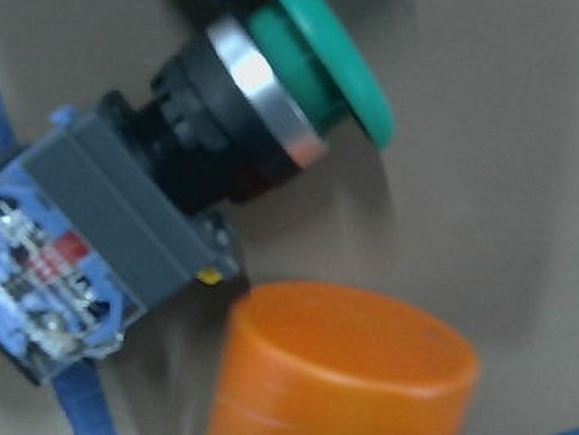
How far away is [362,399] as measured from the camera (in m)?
0.114

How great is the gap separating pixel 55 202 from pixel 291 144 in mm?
39

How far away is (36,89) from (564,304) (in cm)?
12.4

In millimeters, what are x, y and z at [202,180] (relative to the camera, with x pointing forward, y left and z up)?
(120, 14, 6)

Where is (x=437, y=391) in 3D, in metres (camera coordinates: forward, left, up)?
(0.118, -0.024, -0.028)

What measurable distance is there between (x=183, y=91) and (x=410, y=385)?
0.195 ft

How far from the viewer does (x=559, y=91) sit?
0.154 metres

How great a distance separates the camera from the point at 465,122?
0.502ft

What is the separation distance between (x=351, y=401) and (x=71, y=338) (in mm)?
50

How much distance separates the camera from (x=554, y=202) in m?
0.161

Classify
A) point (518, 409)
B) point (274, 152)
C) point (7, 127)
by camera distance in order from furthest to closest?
point (518, 409) > point (7, 127) > point (274, 152)

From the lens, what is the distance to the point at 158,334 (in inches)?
6.20

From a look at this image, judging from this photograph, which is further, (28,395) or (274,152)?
(28,395)

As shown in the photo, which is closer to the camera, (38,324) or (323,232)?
(38,324)

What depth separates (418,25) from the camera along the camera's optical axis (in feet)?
0.478

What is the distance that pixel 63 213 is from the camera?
4.59 inches

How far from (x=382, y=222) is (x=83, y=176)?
0.223 ft

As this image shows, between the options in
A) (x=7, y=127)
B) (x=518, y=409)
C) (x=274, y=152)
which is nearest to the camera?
(x=274, y=152)

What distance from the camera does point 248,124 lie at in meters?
0.114

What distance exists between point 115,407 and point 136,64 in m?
0.076

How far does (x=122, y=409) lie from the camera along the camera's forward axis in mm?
162

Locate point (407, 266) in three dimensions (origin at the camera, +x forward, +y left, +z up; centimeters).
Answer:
(16.1, -2.6, -1.1)

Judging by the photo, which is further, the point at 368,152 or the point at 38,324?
the point at 368,152
